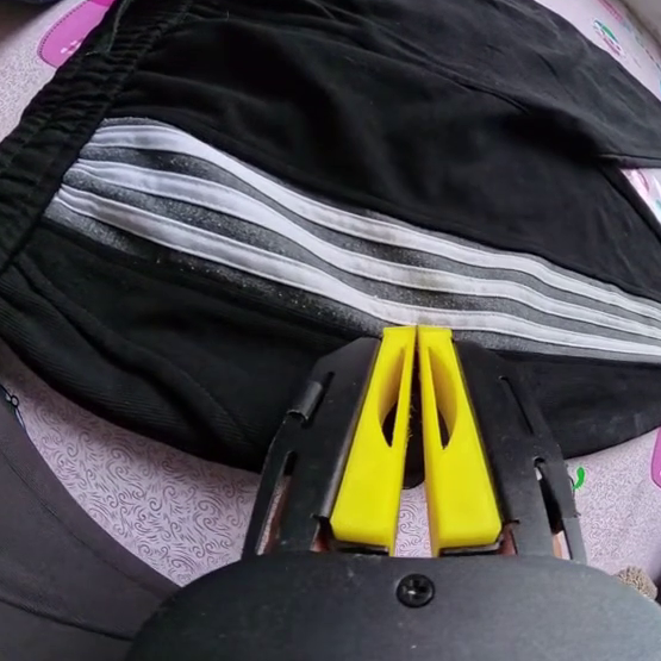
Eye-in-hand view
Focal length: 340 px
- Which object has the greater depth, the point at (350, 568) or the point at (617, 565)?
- the point at (617, 565)
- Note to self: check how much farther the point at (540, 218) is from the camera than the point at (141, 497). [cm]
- ~8.8 cm
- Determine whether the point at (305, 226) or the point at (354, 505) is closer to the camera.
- the point at (354, 505)
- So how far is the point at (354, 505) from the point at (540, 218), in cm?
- ~28.6 cm
